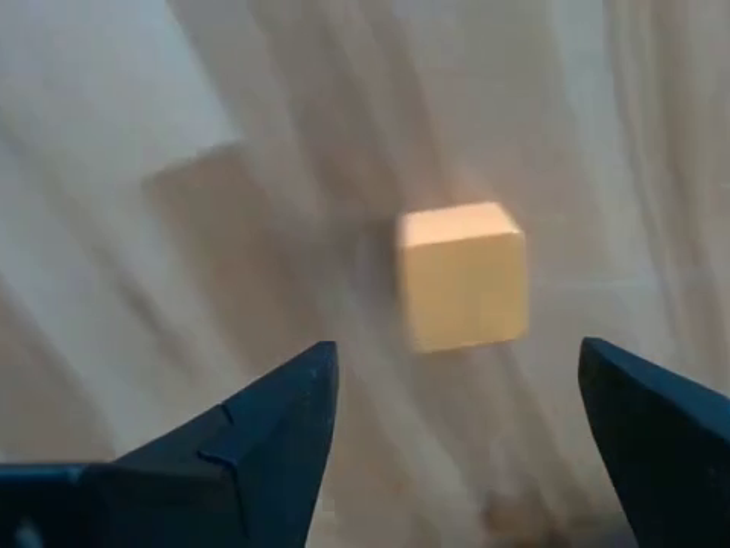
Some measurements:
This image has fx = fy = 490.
Prompt: Please tell me the depth of pixel (672,146) as seen from the camera. [centimeters] No need to be exact. Answer in a sentence.
Response: Relative to the camera, pixel (672,146) sits at a depth of 13 cm.

Prompt: Which is closer to the camera if you compare pixel (677,468) and pixel (291,117)? Answer in a sentence.
Response: Comparing pixel (677,468) and pixel (291,117), the smaller distance from the camera belongs to pixel (677,468).

Prompt: What's the distance to pixel (650,334) from the camera position? [centimeters] No need to be exact. Answer in a sentence.
Response: Along the camera's viewing axis, pixel (650,334) is 15 cm out.

Prompt: Guess how far pixel (714,376) is from the lens. [centimeters] No need to be exact. Answer in a sentence.
Response: The z-distance from the camera to pixel (714,376) is 16 cm.

Prompt: If I'm looking through this camera, how far away is pixel (158,67)? [centimeters] No need to be exact. Answer in a sentence.
Response: The camera sees pixel (158,67) at a depth of 14 cm.

